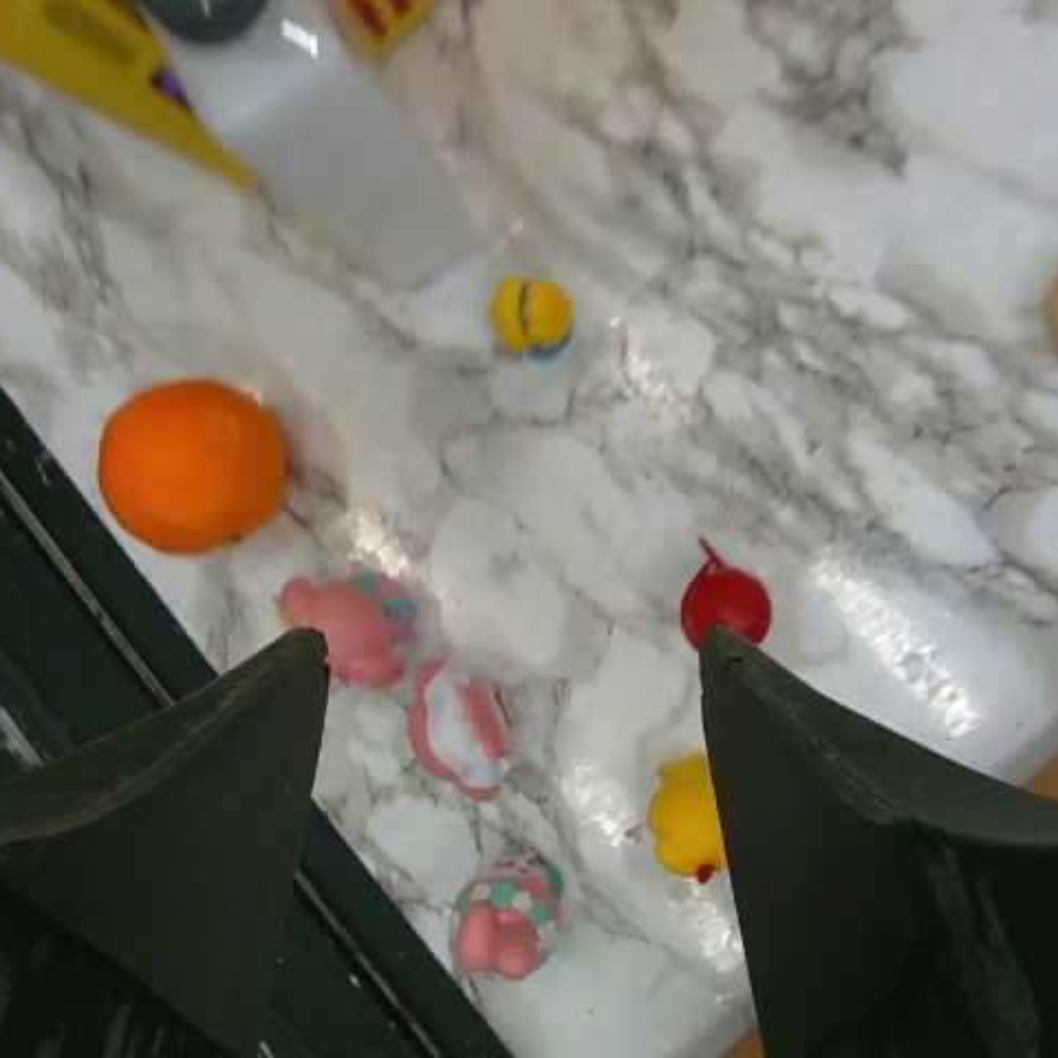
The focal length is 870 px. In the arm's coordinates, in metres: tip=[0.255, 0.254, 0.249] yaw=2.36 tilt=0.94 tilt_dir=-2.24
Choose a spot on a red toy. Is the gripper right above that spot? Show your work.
Red toy: at (724, 596)
Going straight down, the gripper lands at: (614, 607)
Offset right in the picture ≈ 0.045 m
Offset up in the picture ≈ 0.005 m
Picture right, in the arm's axes = (cos(yaw), sin(yaw)) = (cos(2.36), sin(2.36)) = (-0.710, 0.704)
Picture up, in the arm's axes = (-sin(yaw), cos(yaw)) = (-0.704, -0.710)
Move = offset right × picture right + offset up × picture up = 0.045 × (-0.710, 0.704) + 0.005 × (-0.704, -0.710) = (-0.035, 0.028) m
Goal = tip + move = (0.255, 0.254) + (-0.035, 0.028) = (0.220, 0.282) m
Length of the move = √((-0.035)² + 0.028²) = 0.045 m
Lined up (within 0.02 m)? 0.045 ≥ 0.02, so no
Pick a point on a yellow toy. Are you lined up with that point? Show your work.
Yellow toy: at (532, 314)
Going straight down, the gripper lands at: (614, 607)
Offset right in the picture ≈ -0.026 m
Offset up in the picture ≈ 0.114 m
Picture right, in the arm's axes = (cos(yaw), sin(yaw)) = (cos(2.36), sin(2.36)) = (-0.710, 0.704)
Picture up, in the arm's axes = (-sin(yaw), cos(yaw)) = (-0.704, -0.710)
Move = offset right × picture right + offset up × picture up = -0.026 × (-0.710, 0.704) + 0.114 × (-0.704, -0.710) = (-0.062, -0.099) m
Goal = tip + move = (0.255, 0.254) + (-0.062, -0.099) = (0.193, 0.155) m
Length of the move = √((-0.062)² + (-0.099)²) = 0.117 m
Lined up (within 0.02 m)? 0.117 ≥ 0.02, so no
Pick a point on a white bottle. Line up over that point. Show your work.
White bottle: at (272, 82)
Going straight down, the gripper lands at: (614, 607)
Offset right in the picture ≈ -0.079 m
Offset up in the picture ≈ 0.148 m
Picture right, in the arm's axes = (cos(yaw), sin(yaw)) = (cos(2.36), sin(2.36)) = (-0.710, 0.704)
Picture up, in the arm's axes = (-sin(yaw), cos(yaw)) = (-0.704, -0.710)
Move = offset right × picture right + offset up × picture up = -0.079 × (-0.710, 0.704) + 0.148 × (-0.704, -0.710) = (-0.048, -0.161) m
Goal = tip + move = (0.255, 0.254) + (-0.048, -0.161) = (0.207, 0.093) m
Length of the move = √((-0.048)² + (-0.161)²) = 0.168 m
Lined up before the move (within 0.02 m)? 0.168 ≥ 0.02, so no
